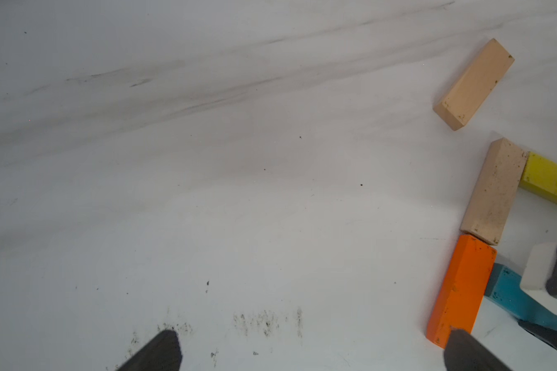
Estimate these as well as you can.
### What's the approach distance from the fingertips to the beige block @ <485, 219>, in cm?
About 13.9 centimeters, forward only.

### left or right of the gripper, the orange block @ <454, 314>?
The answer is right.

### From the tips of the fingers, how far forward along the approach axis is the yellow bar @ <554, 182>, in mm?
It's 167 millimeters.

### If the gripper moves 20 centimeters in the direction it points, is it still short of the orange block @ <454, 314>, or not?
no

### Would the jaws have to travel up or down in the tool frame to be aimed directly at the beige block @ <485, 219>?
You'd move down.

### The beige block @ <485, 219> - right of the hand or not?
yes

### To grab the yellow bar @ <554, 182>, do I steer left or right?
Right for the yellow bar @ <554, 182>.

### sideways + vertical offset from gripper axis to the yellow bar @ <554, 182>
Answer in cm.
You'd move 21.9 centimeters right and 2.2 centimeters down.

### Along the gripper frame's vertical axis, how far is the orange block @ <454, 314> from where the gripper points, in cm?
Move the gripper 9.7 centimeters down.

